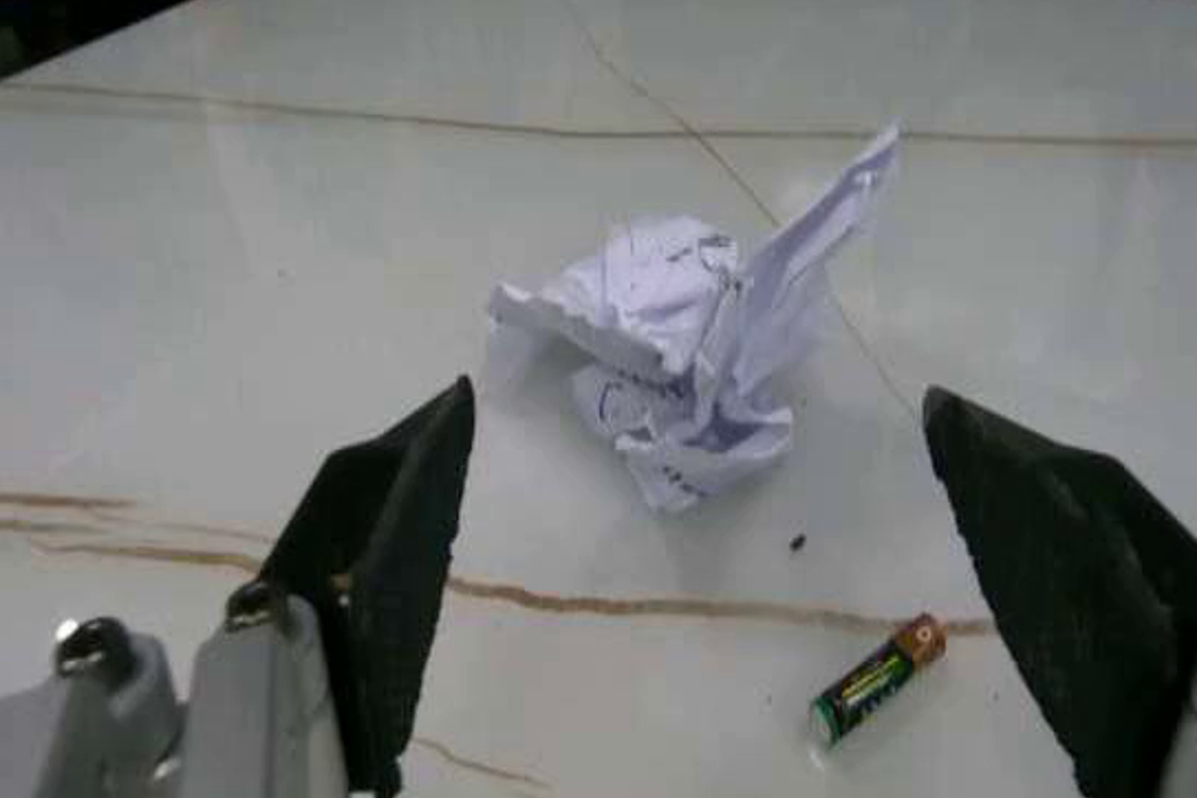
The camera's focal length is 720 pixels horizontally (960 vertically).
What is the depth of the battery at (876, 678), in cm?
21.6
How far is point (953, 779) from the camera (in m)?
0.189
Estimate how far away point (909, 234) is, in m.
0.360
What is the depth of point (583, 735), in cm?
20.9
